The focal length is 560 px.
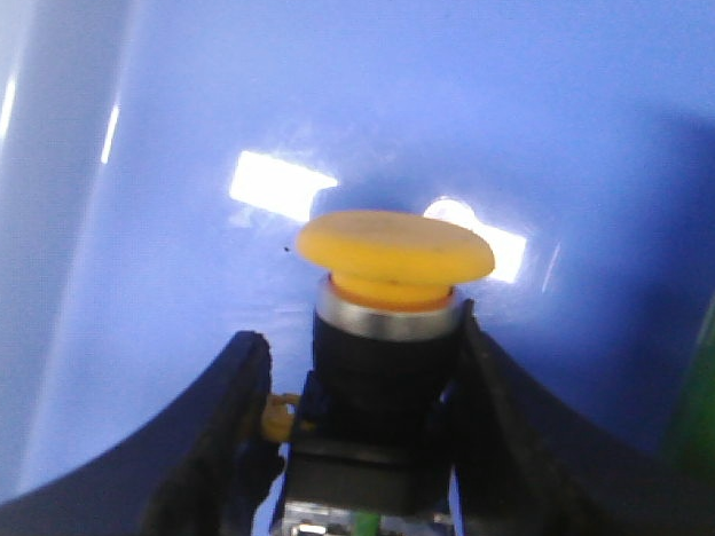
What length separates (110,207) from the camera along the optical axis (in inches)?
6.84

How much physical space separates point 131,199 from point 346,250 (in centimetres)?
9.7

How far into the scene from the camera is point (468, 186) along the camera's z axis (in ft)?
0.55

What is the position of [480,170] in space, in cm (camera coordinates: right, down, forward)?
(3.7, -3.0, 16.8)

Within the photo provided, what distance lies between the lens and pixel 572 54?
16.2 centimetres

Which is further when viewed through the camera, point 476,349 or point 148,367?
point 148,367

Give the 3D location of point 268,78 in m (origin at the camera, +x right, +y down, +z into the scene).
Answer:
(-0.027, -0.057, 0.168)

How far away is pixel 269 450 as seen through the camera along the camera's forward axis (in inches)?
4.72

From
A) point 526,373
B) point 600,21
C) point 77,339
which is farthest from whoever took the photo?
point 77,339

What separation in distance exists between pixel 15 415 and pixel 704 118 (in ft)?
0.74

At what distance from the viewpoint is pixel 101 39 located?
0.523 ft

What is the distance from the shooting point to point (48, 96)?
15.2 cm

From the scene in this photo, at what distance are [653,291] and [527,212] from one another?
0.144ft

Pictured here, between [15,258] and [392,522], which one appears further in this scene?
[15,258]

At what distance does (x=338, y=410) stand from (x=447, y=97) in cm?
10.0

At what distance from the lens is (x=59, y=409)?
7.20 inches

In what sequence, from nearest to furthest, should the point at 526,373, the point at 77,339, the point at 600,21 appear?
1. the point at 526,373
2. the point at 600,21
3. the point at 77,339

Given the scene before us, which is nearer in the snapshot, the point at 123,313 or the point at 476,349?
the point at 476,349

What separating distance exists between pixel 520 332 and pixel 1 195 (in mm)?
151

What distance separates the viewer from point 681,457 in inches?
4.81

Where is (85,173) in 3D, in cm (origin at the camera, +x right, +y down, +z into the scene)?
(-8.2, -2.8, 16.9)

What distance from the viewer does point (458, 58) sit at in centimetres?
16.4
